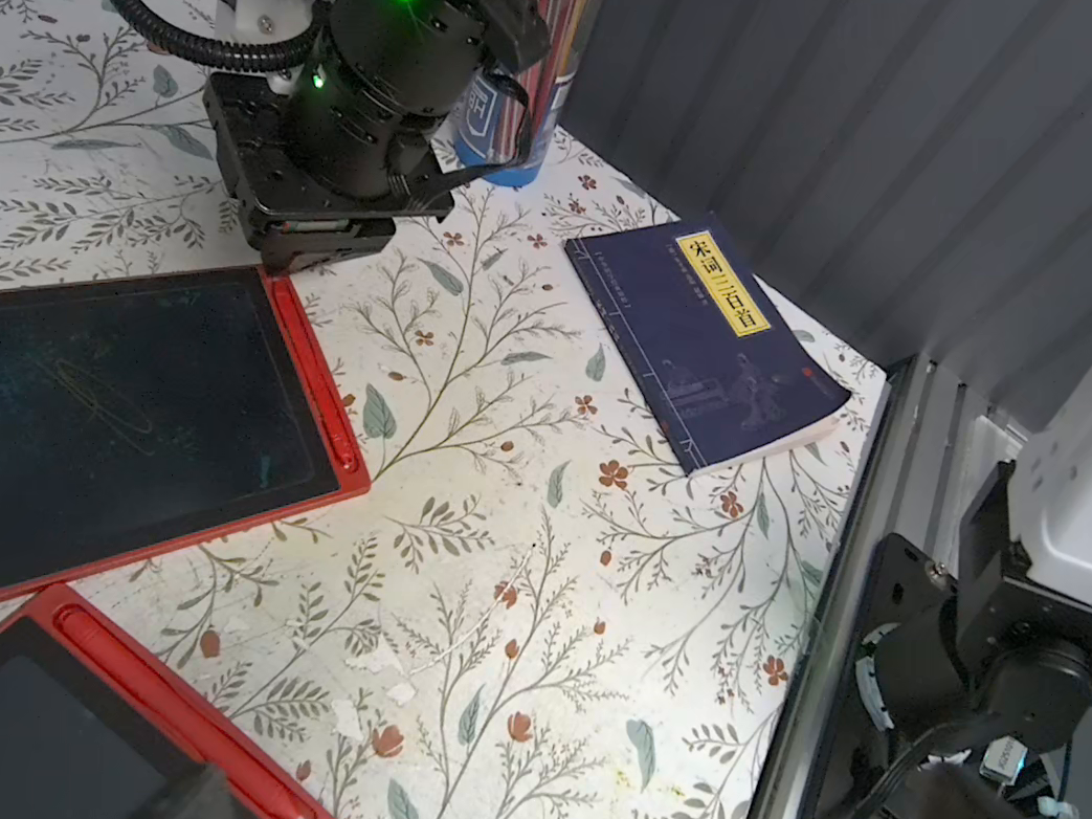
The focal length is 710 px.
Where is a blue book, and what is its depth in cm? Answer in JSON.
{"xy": [740, 396], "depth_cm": 46.2}
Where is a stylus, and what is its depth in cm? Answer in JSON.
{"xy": [119, 663], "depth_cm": 26.3}
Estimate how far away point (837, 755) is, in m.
0.352
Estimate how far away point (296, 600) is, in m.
0.304
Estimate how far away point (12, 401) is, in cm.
30.4
